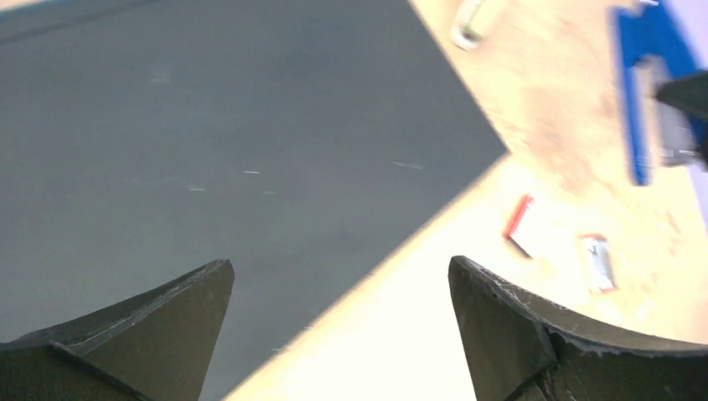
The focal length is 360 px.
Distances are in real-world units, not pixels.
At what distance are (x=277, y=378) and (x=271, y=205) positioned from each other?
0.462 ft

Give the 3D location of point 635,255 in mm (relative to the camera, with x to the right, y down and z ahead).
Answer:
(391, 72, 502)

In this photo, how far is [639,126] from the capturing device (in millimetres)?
298

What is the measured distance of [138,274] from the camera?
22.9cm

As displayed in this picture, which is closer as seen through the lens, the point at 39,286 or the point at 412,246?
the point at 39,286

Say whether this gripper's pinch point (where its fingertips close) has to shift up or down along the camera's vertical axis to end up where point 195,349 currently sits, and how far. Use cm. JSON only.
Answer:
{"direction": "down", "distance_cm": 2.2}

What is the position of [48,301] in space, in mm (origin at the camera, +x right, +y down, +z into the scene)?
(-183, 57, 209)

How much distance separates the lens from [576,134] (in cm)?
50.3

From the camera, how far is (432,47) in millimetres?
369

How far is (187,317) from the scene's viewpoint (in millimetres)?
109

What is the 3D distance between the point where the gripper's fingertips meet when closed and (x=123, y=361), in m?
0.083

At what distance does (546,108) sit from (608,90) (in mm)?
157

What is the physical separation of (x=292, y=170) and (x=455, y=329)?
0.230 metres

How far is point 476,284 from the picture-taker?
0.115m

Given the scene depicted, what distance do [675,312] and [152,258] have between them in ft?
2.178

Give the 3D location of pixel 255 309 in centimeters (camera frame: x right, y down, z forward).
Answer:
(-7.4, 7.4, 25.2)

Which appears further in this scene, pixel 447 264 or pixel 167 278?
pixel 447 264

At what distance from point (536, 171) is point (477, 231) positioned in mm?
132

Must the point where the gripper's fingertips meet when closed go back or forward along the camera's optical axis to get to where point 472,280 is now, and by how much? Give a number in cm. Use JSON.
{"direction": "back", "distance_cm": 2.9}

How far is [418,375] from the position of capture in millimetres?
338

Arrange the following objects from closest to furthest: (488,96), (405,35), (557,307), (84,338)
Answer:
(84,338) < (557,307) < (405,35) < (488,96)

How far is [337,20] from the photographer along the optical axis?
33.0 cm

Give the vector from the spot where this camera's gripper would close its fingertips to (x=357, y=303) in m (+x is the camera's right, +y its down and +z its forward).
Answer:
(0.006, 0.066, 0.180)

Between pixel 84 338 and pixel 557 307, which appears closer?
pixel 84 338

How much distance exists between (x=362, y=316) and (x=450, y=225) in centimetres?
13.7

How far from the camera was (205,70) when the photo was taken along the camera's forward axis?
0.895 ft

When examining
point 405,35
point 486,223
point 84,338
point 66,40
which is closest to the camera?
point 84,338
